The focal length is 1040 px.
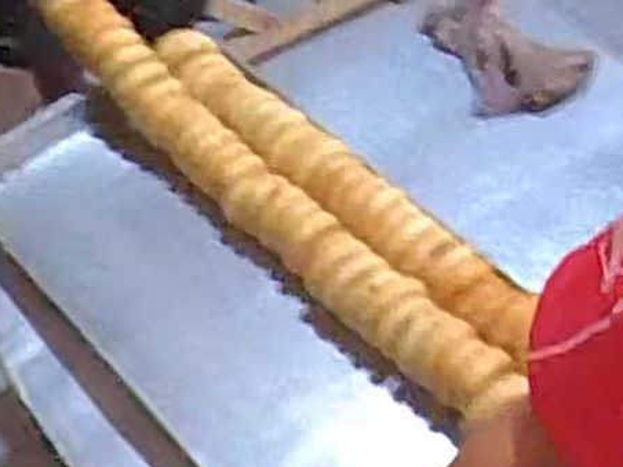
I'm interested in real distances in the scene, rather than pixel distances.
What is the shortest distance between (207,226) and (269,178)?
0.107 metres

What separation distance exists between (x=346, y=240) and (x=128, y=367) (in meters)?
0.258

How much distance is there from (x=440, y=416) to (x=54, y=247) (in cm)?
49.4

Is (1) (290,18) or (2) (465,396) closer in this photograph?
(2) (465,396)

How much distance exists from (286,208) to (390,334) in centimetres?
19.9

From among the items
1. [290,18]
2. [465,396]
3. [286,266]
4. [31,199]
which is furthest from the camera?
[290,18]

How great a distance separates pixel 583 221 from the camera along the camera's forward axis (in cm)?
118.9

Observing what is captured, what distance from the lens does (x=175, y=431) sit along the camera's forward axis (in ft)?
3.259

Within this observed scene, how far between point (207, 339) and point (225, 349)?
26 millimetres

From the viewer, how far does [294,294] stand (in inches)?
44.45

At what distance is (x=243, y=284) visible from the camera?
1161 millimetres

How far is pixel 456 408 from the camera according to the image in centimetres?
96.5

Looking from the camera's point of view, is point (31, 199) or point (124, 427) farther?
point (31, 199)

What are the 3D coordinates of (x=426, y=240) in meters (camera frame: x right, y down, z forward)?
(0.118, 0.007, 1.066)

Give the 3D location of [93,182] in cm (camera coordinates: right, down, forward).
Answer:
(-25.9, -6.0, 123.7)

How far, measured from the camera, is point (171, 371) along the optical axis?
1063 millimetres

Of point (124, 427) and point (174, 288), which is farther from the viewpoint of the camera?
point (174, 288)

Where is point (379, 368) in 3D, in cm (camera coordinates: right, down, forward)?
(6.8, 13.5, 102.8)

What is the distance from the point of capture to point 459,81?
4.247ft

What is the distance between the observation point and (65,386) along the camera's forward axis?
103.8 centimetres

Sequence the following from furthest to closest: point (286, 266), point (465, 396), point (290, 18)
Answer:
point (290, 18)
point (286, 266)
point (465, 396)

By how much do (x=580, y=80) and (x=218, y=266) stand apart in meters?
0.502

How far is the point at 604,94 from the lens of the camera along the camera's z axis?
1289mm
